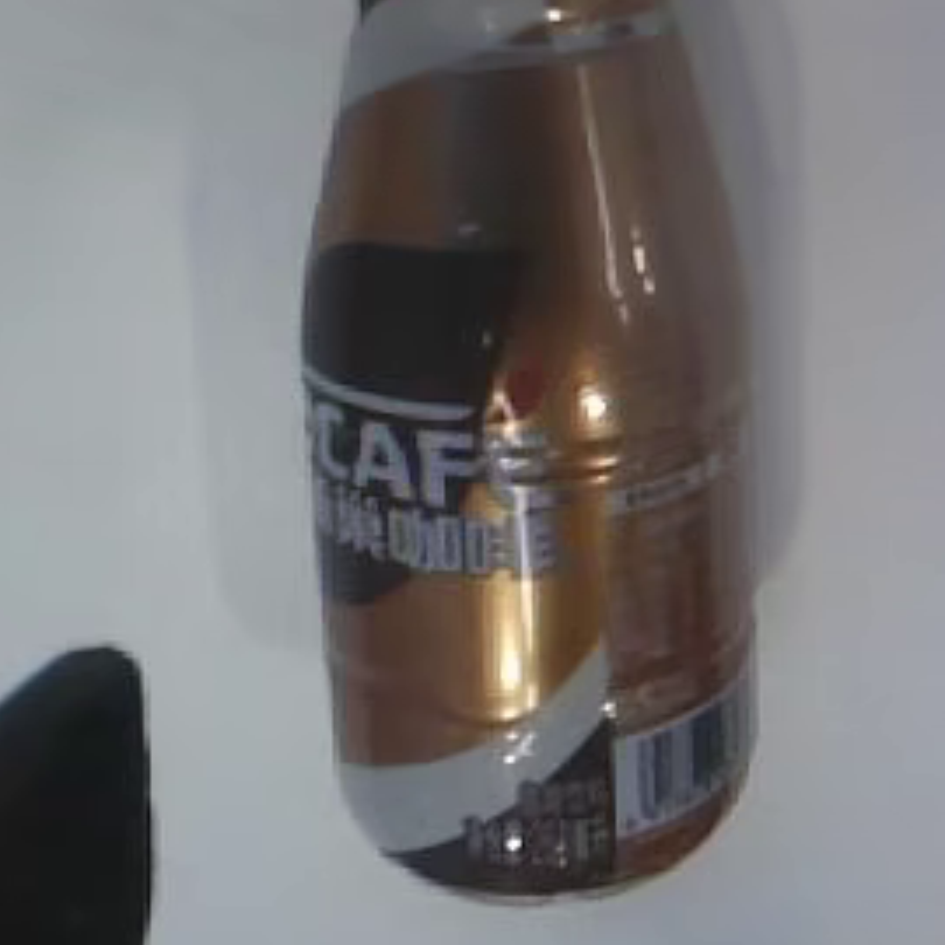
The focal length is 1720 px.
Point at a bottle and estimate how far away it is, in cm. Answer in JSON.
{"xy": [523, 299], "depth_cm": 19.4}
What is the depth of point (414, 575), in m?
0.205
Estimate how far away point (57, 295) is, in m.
0.249
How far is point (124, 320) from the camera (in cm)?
25.1
